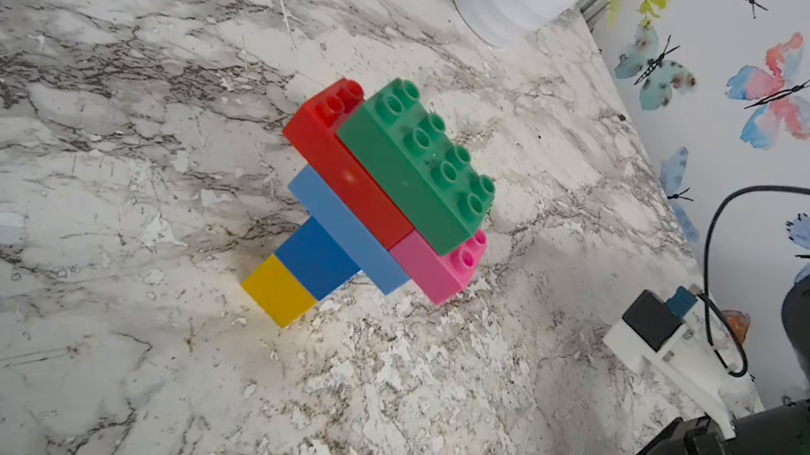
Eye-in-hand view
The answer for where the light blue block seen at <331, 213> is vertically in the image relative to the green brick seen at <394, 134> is down.
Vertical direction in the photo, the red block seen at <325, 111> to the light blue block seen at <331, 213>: down.
